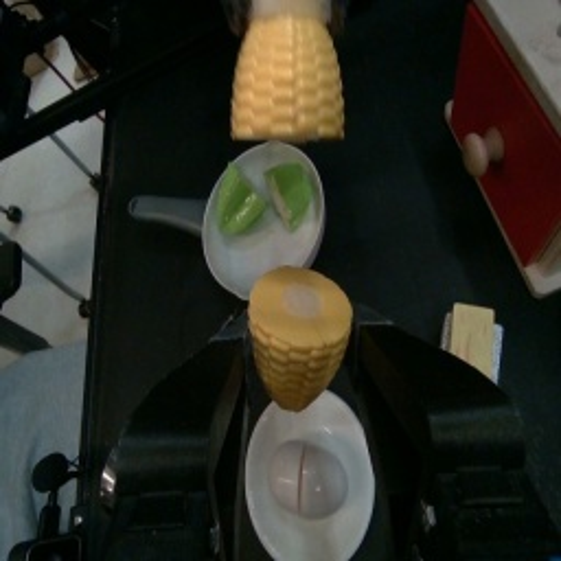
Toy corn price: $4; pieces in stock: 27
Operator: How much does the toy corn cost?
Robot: The toy corn costs $4.
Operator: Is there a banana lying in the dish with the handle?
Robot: No, there is no banana in that dish.
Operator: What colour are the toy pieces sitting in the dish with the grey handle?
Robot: The pieces in that dish are green.
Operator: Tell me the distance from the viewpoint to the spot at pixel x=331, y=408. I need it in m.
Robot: About 0.289 meters.
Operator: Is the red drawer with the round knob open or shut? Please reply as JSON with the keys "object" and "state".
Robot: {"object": "red drawer", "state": "shut"}
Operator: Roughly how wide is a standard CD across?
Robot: A standard CD is about 12 centimetres across.
